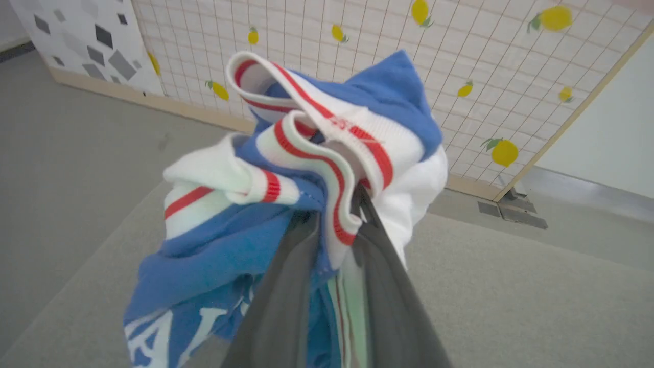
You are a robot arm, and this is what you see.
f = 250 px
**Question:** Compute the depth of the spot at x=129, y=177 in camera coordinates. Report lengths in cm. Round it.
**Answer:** It's about 77 cm away.

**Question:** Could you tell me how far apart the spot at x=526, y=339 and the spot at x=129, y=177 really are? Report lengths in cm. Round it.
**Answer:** Estimated: 100 cm.

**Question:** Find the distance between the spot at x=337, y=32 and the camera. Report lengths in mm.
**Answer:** That's 633 mm.

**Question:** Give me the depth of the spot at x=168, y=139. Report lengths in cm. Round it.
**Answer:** About 90 cm.

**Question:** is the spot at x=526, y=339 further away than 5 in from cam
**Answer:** yes

